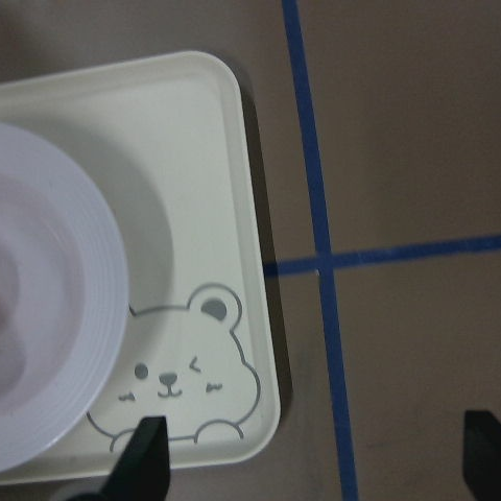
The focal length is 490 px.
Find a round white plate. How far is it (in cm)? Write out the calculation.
Position in the image: (31, 239)
Opposite edges: (34, 136), (34, 456)
Size in the image = 456 - 136 = 320 px
Real size ≈ 20.7 cm
Depth = focal length · real size / size in the image = 490 · 20.7 / 320 = 31.7 cm
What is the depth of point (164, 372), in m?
0.31
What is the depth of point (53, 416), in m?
0.32
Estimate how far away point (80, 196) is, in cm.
32.0
